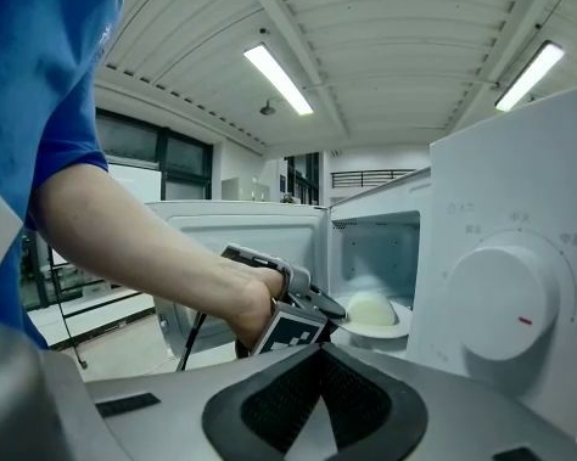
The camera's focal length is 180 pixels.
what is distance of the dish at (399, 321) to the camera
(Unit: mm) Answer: 228 mm.
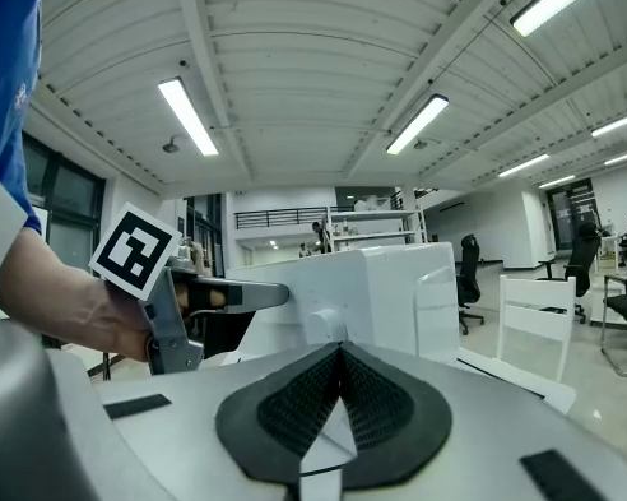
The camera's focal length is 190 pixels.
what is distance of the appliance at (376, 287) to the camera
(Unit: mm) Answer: 145 mm.
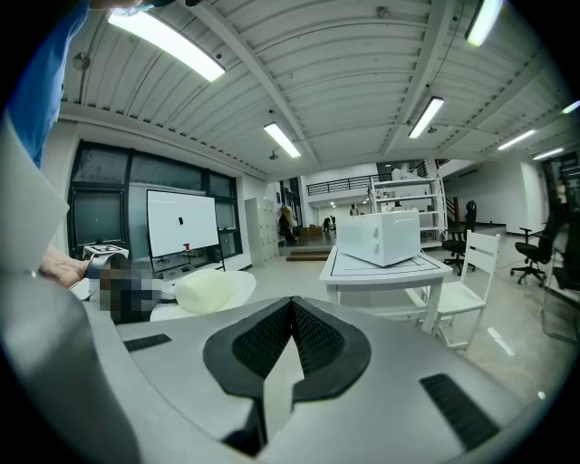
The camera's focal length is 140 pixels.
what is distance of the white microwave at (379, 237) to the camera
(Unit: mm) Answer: 555 mm.
